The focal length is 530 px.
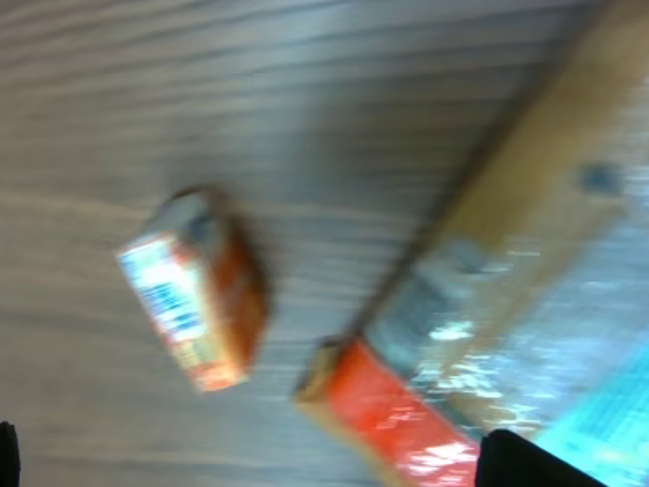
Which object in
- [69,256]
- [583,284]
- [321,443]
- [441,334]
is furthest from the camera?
[321,443]

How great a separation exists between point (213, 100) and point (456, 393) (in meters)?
0.16

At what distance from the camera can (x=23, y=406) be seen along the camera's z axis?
32.0 cm

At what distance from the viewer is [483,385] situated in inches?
8.29

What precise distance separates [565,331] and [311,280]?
0.353 ft

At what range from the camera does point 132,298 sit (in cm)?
27.3

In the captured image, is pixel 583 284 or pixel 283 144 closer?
pixel 583 284

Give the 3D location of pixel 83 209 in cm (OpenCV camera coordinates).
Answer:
(-12.2, -1.8, 25.5)

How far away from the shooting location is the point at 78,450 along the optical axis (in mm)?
328

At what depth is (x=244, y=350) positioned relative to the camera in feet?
0.72

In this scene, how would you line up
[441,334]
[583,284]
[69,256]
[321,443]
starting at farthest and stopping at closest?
[321,443] > [69,256] > [441,334] > [583,284]

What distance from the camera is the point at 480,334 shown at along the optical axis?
0.21 metres

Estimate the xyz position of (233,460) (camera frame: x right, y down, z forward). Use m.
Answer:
(-0.055, 0.131, 0.309)

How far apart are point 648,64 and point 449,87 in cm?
6.4

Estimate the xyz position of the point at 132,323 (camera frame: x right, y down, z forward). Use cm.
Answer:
(-10.6, 4.4, 27.9)

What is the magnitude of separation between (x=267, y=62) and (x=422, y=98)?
2.49 inches

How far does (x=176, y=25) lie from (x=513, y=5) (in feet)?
0.42

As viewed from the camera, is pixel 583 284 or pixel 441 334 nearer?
pixel 583 284

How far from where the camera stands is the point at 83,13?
21.7 centimetres

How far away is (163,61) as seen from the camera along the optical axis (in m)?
0.22

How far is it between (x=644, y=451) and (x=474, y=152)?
136mm

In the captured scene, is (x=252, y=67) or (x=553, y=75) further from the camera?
(x=252, y=67)

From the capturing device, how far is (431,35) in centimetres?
20.6
